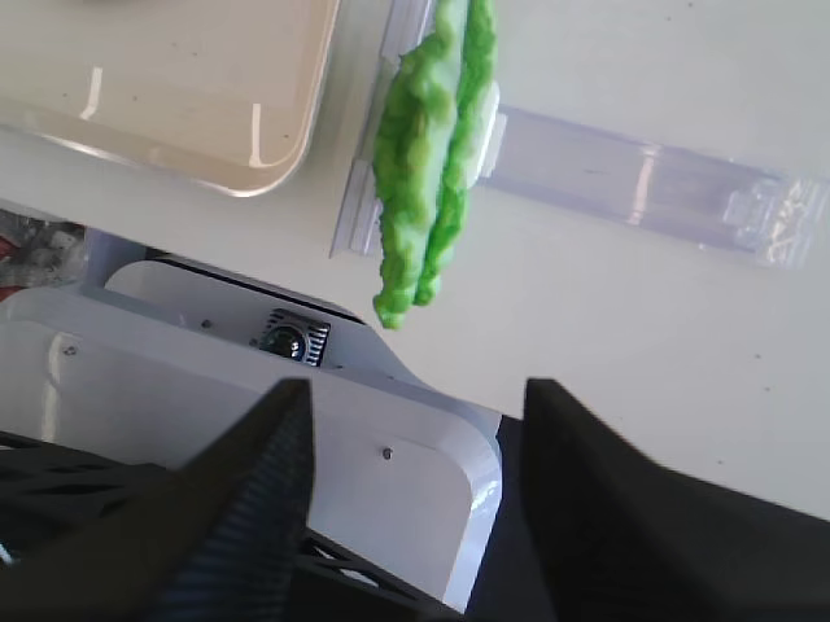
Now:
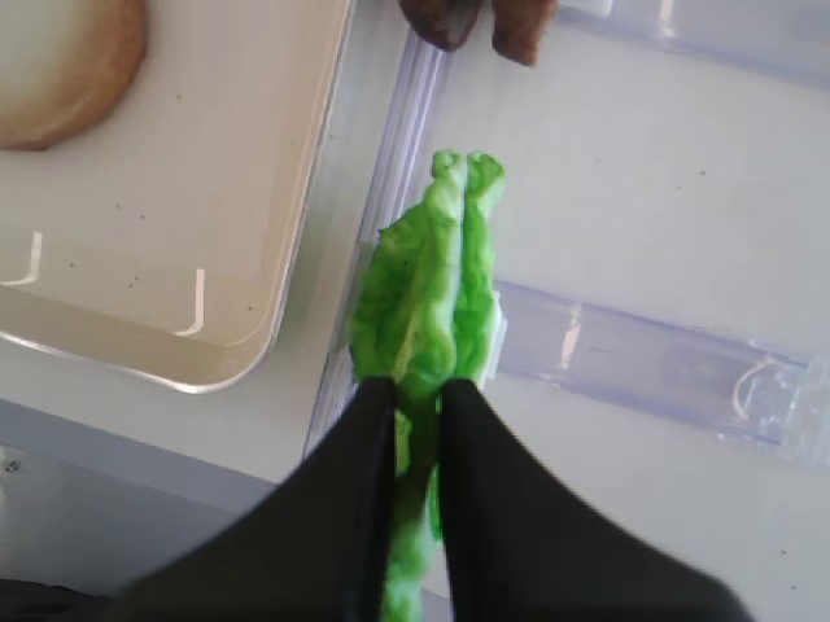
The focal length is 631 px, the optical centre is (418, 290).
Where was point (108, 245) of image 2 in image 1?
[164, 79]
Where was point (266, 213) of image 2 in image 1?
[300, 47]
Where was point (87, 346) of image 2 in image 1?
[148, 160]
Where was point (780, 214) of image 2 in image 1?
[759, 39]
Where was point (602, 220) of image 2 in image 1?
[599, 49]
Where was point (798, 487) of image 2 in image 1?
[771, 293]
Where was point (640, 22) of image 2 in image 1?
out of view
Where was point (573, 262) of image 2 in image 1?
[573, 88]
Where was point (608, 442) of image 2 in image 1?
[601, 254]
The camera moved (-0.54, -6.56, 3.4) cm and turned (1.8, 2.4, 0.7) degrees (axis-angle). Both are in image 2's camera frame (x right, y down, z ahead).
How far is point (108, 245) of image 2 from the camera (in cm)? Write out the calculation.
Same point in image 1: (164, 79)
Lens distortion: small
Corrected for the turn = (164, 79) rotated by (-1.8, -2.4, -0.7) degrees = (133, 101)
Shift in y = 101 - 245 = -144 px
Pixels from centre = 101 - 290 = -189 px
Depth = (focal length · move down - pixels from centre · move ahead) / shift = (631 · (-6.56) - (-189) · 3.4) / (-144) = (-4139.36 - (-642.6)) / (-144) = -3496.76 / (-144) = 24.3 cm
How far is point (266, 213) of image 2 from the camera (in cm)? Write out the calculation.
Same point in image 1: (300, 47)
Lens distortion: small
Corrected for the turn = (300, 47) rotated by (-1.8, -2.4, -0.7) degrees = (271, 69)
Shift in y = 69 - 213 = -144 px
Pixels from centre = 69 - 290 = -221 px
Depth = (focal length · move down - pixels from centre · move ahead) / shift = (631 · (-6.56) - (-221) · 3.4) / (-144) = (-4139.36 - (-751.4)) / (-144) = -3387.96 / (-144) = 23.5 cm
